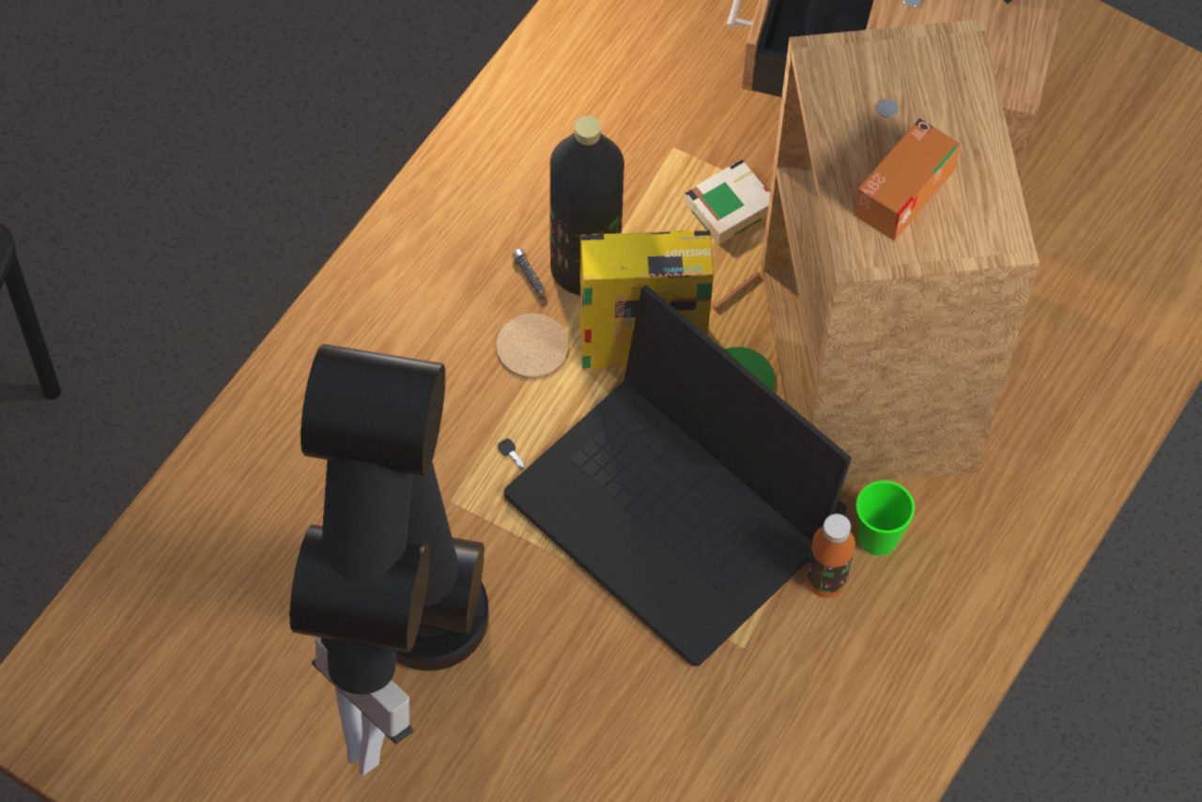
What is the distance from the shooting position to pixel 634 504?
3.325 metres

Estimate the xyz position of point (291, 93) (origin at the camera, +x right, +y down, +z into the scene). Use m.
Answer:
(-0.517, -0.514, 4.671)

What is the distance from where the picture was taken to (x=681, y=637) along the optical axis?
3.247 meters

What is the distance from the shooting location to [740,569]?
328.8cm

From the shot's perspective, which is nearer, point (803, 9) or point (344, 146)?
point (803, 9)

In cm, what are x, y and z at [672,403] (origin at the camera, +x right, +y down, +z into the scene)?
(8.6, 0.3, 335.0)

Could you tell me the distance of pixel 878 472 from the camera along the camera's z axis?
10.936 feet

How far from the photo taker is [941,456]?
10.880 ft

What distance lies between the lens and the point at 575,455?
3354 mm

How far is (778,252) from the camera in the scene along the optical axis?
344.2cm

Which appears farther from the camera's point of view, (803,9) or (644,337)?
(803,9)

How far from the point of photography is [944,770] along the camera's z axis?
10.457 feet

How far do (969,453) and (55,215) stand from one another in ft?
6.061

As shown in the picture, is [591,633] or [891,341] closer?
[891,341]

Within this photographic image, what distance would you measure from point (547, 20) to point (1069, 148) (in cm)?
69.8

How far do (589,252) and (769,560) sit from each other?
1.379 feet

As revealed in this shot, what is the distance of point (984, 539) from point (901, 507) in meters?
0.118
